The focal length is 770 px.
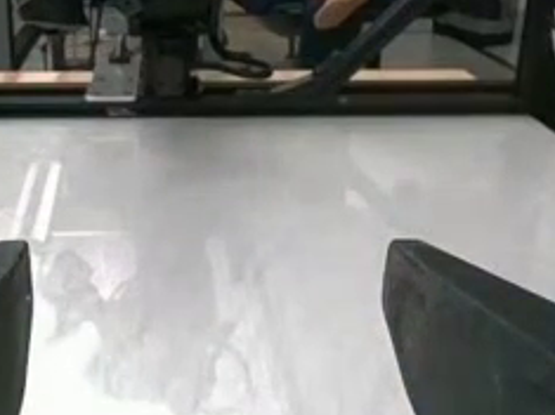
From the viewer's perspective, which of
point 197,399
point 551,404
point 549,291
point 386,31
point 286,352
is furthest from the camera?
point 386,31

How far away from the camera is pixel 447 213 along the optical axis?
0.589 m

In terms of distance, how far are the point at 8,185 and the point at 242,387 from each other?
296mm

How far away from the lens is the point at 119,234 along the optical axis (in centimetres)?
52.0

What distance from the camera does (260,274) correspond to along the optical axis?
0.488m

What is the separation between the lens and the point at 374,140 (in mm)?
724

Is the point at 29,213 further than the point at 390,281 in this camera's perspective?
Yes

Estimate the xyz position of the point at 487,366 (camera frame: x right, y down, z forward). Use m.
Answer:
(0.021, 0.016, 0.087)

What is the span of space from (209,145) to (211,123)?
6.0cm

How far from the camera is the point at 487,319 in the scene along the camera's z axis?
8.6 centimetres

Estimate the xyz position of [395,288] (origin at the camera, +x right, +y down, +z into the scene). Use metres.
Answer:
(0.015, 0.011, 0.109)

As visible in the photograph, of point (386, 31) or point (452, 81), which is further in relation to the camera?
point (452, 81)

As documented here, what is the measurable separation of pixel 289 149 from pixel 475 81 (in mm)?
275

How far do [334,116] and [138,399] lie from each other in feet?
1.513

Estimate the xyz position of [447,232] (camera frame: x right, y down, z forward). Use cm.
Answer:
(11.4, 1.6, 56.0)

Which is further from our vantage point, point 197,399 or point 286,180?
point 286,180

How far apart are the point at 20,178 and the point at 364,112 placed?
35.5 cm

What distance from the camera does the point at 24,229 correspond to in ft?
1.697

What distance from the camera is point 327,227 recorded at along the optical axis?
0.554 meters

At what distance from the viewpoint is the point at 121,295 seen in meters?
0.452

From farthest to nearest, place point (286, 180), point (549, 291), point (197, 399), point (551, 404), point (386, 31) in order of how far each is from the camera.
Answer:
point (386, 31), point (286, 180), point (549, 291), point (197, 399), point (551, 404)

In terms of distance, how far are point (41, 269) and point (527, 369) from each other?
426 mm

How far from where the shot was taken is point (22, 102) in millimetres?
731
